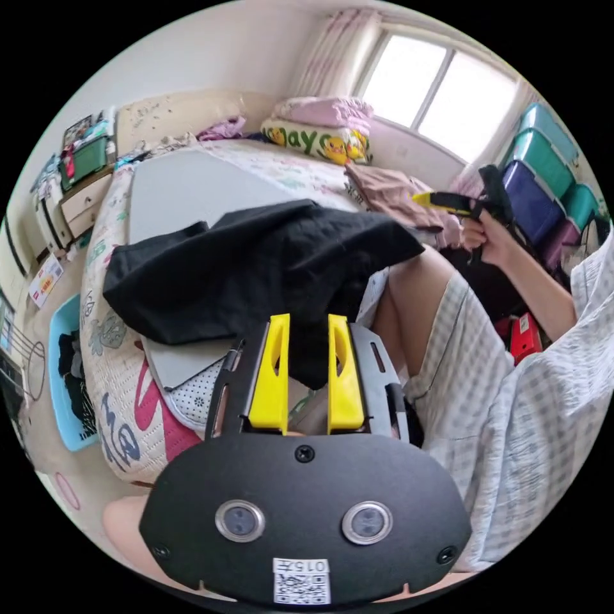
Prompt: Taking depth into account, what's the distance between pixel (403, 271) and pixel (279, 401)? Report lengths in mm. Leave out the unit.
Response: 405

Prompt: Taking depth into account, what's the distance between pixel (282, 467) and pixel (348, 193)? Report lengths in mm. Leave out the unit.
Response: 873

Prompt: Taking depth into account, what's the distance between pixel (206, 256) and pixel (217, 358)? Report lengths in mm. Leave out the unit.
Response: 132

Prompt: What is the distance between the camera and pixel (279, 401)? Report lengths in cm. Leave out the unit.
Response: 6.7

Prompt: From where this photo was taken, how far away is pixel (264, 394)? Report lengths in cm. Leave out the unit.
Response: 6.9

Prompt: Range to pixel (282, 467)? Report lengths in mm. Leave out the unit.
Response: 41

